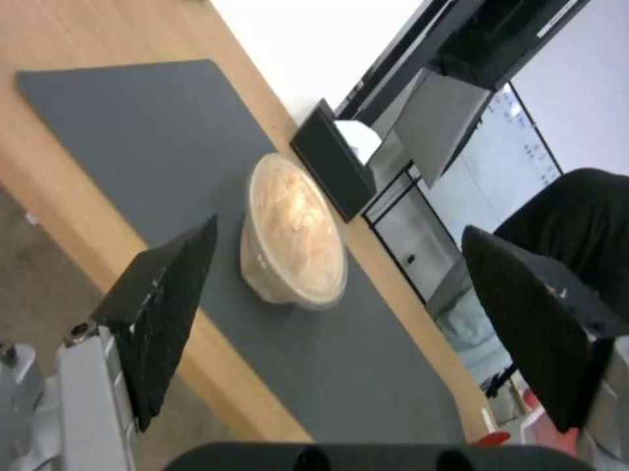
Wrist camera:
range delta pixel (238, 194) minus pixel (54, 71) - 14.3 cm.
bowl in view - Y.
